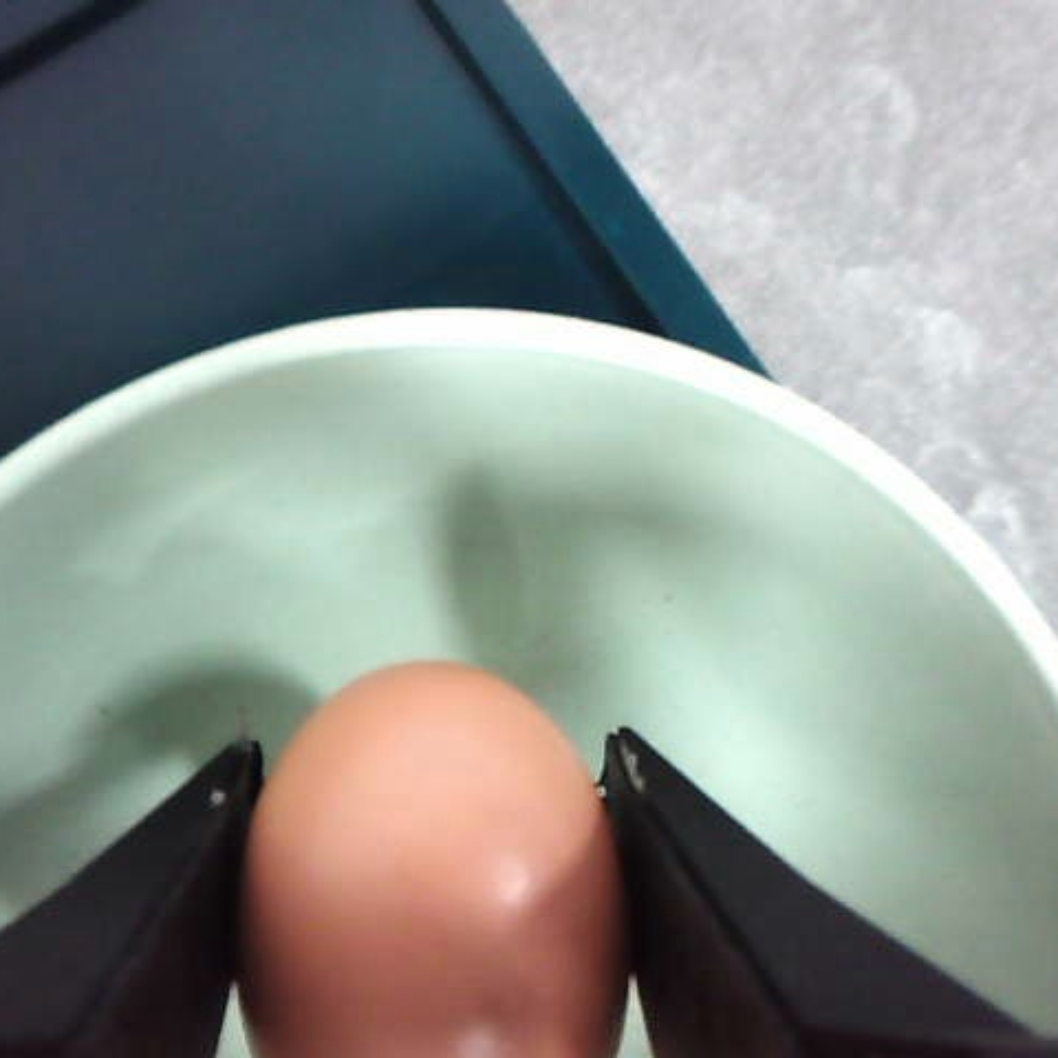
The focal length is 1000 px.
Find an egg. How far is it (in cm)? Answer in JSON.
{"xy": [435, 882], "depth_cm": 9.5}
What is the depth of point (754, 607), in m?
0.128
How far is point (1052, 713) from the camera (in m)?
0.105
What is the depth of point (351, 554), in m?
0.137
